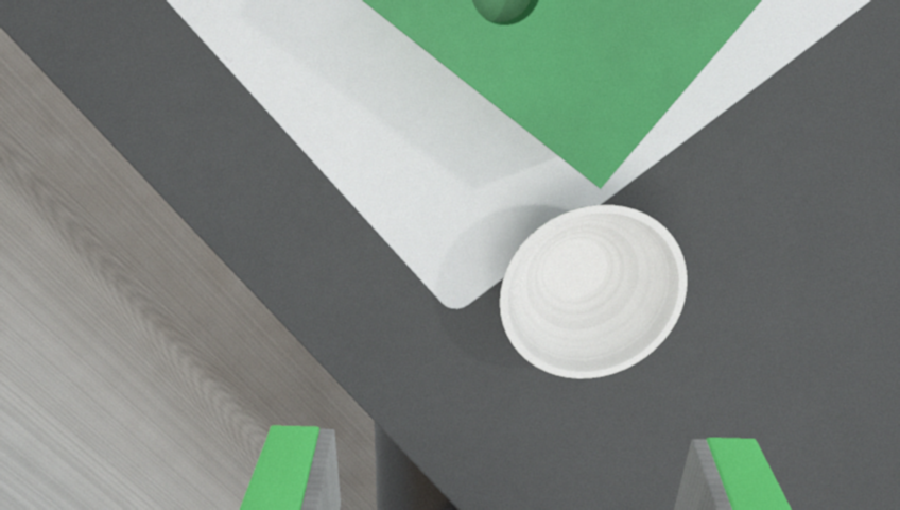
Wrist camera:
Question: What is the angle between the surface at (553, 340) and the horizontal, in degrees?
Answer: 52

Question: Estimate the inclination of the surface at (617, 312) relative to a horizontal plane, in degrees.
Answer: 46

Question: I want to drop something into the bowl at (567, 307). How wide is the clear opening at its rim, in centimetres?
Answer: 10

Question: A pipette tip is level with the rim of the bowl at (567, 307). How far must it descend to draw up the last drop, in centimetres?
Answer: 4

